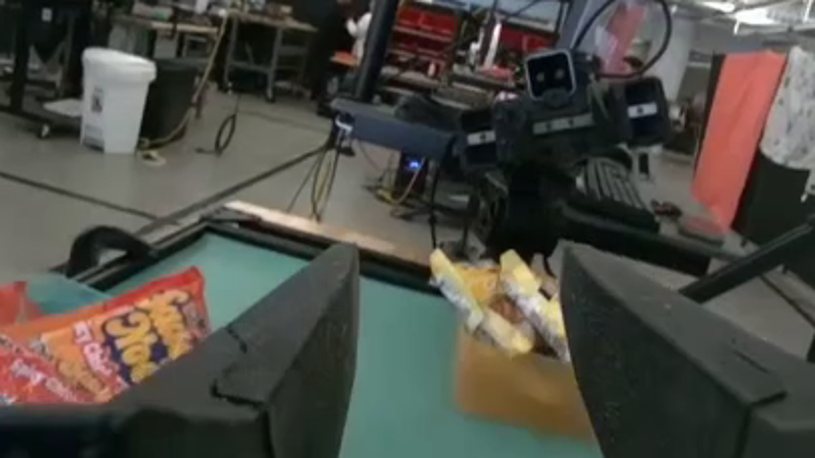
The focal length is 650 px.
* **the red beef-flavour noodle packet at (113, 340) z distance from camera:** 370 millimeters
* **the red beef-flavour noodle packet at (113, 340) L/R of the gripper:** Left
* **the red beef-flavour noodle packet at (113, 340) vertical alignment error from the gripper axis, hand camera:** 168 millimeters down
